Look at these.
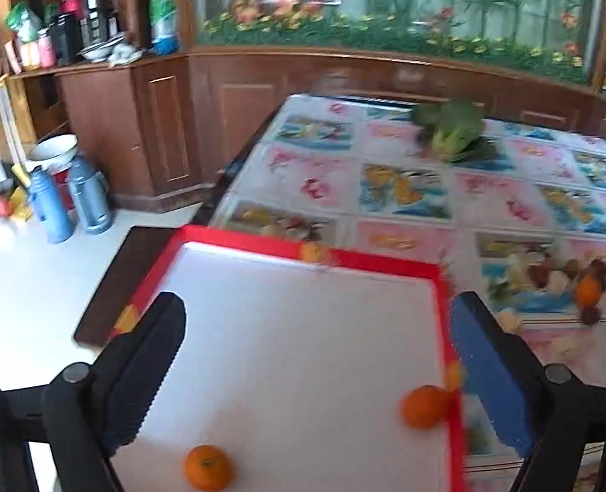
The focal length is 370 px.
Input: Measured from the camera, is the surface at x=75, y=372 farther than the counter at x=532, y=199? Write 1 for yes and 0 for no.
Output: 0
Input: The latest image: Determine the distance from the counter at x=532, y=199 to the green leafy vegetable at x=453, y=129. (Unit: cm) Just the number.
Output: 16.0
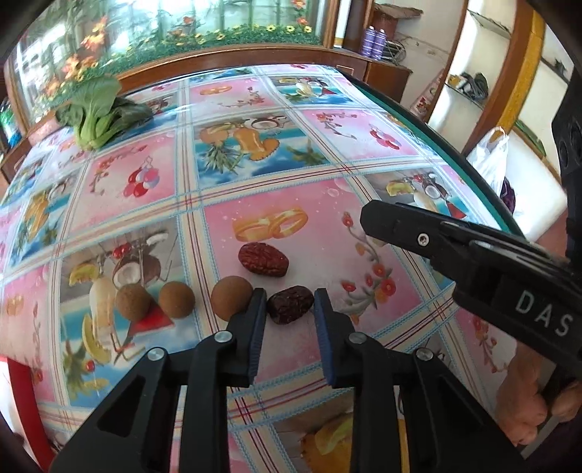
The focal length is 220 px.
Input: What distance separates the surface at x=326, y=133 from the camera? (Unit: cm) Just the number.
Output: 23.1
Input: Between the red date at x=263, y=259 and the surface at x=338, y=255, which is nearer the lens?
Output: red date at x=263, y=259
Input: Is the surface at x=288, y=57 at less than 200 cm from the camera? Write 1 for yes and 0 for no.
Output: 1
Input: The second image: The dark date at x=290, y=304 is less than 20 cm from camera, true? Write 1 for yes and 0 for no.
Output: 1
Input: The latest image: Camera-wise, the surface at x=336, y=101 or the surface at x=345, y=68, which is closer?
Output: surface at x=336, y=101
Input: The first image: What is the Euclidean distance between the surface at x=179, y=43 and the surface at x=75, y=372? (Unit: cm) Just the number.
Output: 148.2
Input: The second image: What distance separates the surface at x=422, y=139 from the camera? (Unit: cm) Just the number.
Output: 27.3
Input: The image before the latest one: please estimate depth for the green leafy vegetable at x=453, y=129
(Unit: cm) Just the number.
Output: 51.0
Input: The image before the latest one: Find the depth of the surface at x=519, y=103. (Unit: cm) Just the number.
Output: 120.1
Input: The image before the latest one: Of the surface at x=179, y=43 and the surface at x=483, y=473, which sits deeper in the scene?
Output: surface at x=179, y=43
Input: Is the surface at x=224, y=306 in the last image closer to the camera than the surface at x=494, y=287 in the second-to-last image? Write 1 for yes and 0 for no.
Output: 1
